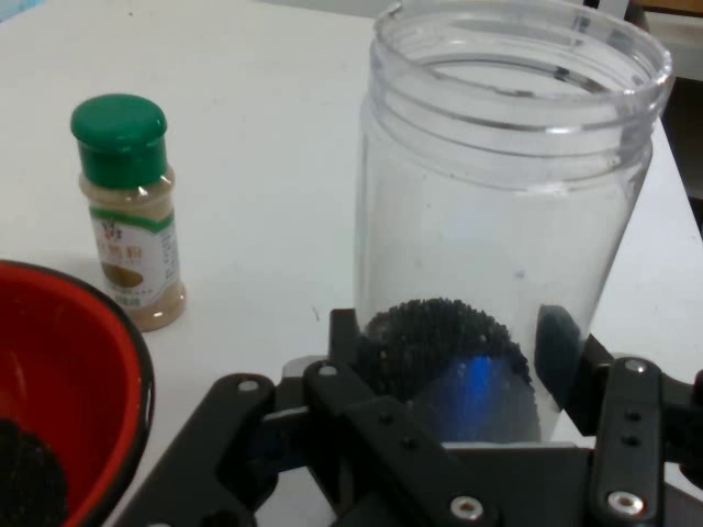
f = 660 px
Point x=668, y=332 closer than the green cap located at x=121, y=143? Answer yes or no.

no

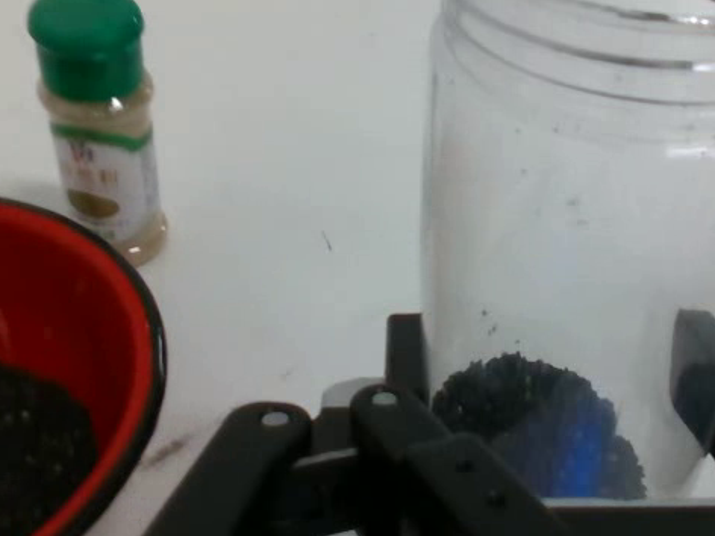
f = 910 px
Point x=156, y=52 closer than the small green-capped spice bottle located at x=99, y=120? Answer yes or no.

no

